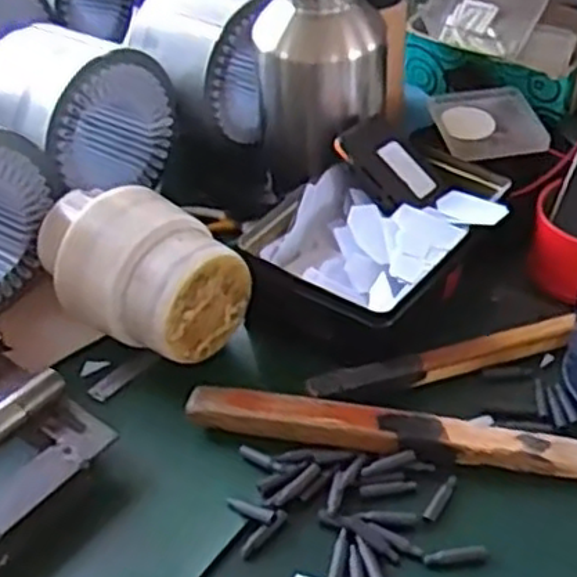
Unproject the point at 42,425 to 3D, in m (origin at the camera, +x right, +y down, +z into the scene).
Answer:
(-0.166, 0.093, 0.587)

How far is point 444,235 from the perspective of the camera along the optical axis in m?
0.69

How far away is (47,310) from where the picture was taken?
73.6 centimetres

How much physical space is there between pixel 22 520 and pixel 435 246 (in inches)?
14.23

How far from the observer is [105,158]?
2.549 feet

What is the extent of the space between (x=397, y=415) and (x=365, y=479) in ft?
0.16

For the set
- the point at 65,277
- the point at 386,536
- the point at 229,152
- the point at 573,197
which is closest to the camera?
the point at 386,536

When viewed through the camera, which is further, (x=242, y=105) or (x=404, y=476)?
(x=242, y=105)

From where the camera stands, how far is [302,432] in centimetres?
57.6

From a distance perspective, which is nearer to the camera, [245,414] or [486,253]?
[245,414]

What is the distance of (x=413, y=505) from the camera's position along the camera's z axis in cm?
55.3

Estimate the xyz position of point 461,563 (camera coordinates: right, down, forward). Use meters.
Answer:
(0.106, 0.169, 0.517)

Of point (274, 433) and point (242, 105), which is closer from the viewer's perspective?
point (274, 433)

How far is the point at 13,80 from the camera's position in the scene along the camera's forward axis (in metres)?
0.76

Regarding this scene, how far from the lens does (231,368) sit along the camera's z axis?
670 mm

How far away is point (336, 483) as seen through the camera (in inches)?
22.15

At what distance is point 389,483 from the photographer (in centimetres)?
56.1

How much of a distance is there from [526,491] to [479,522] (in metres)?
0.04

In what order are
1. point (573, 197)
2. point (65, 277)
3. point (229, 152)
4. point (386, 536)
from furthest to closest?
point (229, 152) → point (573, 197) → point (65, 277) → point (386, 536)

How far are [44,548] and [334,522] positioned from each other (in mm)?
181

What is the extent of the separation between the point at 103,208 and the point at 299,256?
16.5 cm

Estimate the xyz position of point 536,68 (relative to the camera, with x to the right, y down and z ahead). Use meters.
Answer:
(0.257, -0.229, 0.875)

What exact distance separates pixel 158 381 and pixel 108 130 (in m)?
0.25
